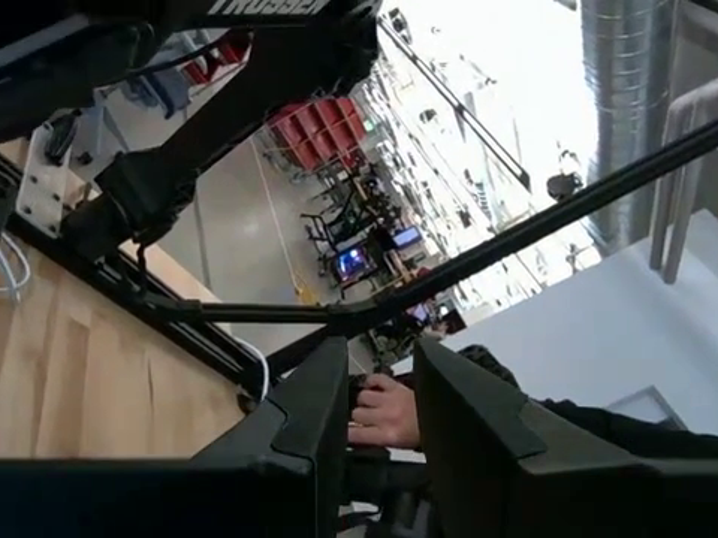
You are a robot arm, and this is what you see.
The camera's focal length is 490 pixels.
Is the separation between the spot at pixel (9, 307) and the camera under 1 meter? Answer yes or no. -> yes
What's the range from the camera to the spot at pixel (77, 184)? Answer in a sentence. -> The spot at pixel (77, 184) sits about 0.58 meters away.
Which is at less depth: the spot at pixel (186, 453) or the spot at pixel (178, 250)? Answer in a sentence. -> The spot at pixel (186, 453) is the nearer one.
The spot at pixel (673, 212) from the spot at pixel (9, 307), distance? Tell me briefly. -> Close to 3.26 meters.
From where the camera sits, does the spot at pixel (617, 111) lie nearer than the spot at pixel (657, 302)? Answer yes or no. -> yes
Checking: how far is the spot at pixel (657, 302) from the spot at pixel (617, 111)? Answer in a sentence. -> It's about 1.32 meters.
